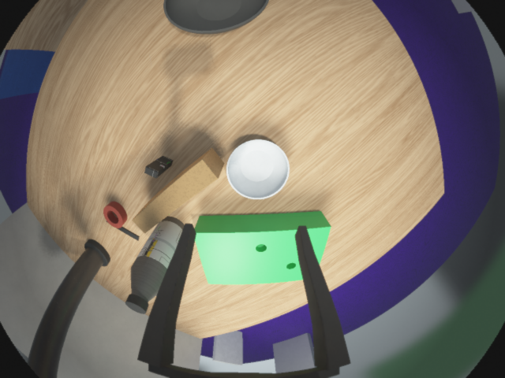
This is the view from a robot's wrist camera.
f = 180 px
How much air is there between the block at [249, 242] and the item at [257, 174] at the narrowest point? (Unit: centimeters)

4.3

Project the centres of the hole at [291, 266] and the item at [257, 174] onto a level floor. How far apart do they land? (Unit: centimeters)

18.3

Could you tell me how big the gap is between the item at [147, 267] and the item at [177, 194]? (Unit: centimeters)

1.1

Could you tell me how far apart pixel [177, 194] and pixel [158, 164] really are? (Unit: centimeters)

5.6

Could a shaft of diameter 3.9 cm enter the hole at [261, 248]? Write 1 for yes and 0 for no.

0

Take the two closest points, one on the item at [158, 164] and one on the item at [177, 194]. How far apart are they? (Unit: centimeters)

1.8

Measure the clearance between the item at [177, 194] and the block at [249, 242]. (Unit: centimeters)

4.8

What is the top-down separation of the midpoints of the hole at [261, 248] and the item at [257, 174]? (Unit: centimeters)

12.2

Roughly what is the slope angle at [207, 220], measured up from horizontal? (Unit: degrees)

90

